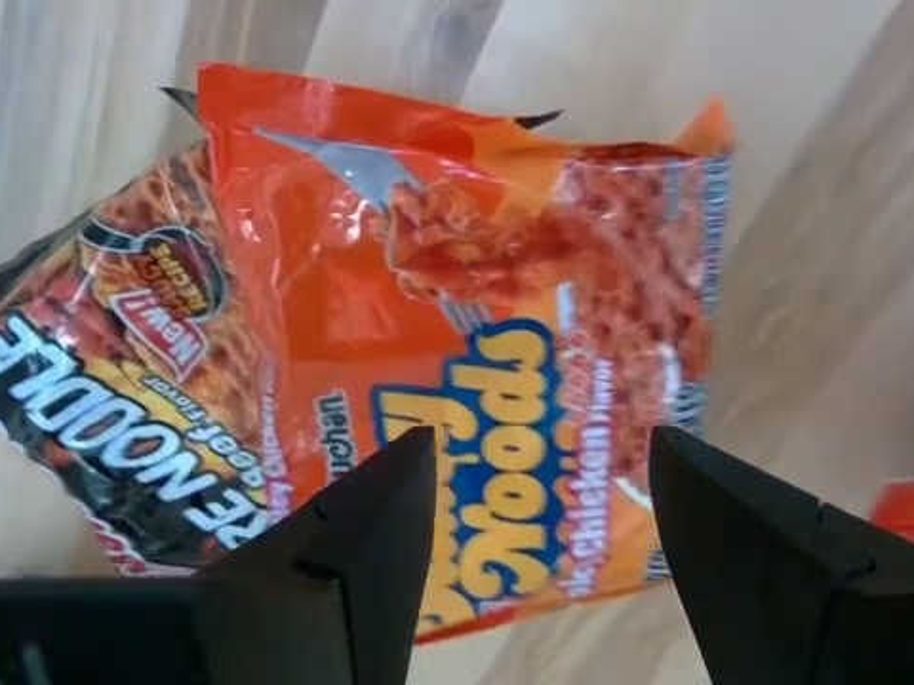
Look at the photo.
1. Which direction would be a mistaken instruction for sliding from the orange-red packet at (480, 326) over to the dark packet at (2, 411) in this image, left or right?
right
2. If the dark packet at (2, 411) were packed so it is in the same image column as the orange-red packet at (480, 326), would that mean pushing it right?
yes
